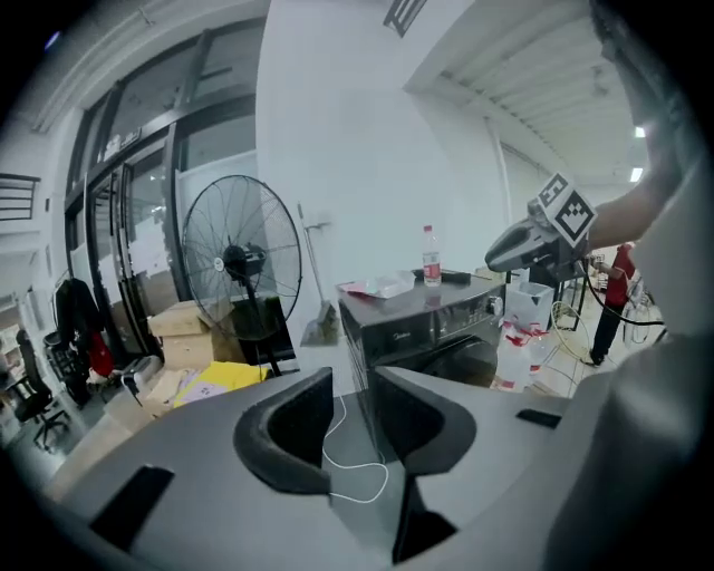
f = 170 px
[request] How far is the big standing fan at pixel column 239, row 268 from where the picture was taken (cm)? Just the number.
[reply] 71.0
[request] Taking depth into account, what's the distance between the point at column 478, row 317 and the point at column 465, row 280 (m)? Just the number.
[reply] 0.178
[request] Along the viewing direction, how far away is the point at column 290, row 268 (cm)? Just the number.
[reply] 103.4
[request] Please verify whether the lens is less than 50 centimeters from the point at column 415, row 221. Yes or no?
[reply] No.
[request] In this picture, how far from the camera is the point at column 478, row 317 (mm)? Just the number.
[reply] 480
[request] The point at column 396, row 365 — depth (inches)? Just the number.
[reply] 17.7
